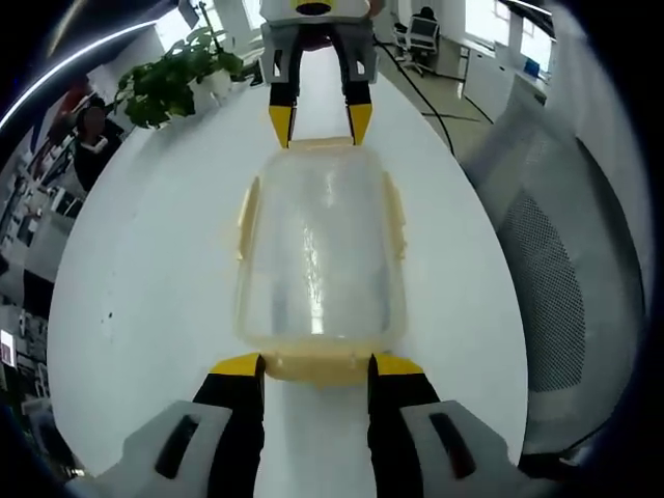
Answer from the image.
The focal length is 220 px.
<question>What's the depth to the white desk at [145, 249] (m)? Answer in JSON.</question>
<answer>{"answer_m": 0.279}</answer>
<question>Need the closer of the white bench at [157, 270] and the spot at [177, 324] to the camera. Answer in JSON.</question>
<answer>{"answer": "spot at [177, 324]"}</answer>
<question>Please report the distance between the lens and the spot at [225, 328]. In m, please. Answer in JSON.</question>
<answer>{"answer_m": 0.209}</answer>
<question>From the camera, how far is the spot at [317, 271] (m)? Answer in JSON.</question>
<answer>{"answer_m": 0.195}</answer>
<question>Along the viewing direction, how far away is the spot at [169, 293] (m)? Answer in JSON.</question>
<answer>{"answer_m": 0.236}</answer>
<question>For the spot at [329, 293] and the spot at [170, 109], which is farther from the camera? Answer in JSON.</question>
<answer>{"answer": "spot at [170, 109]"}</answer>
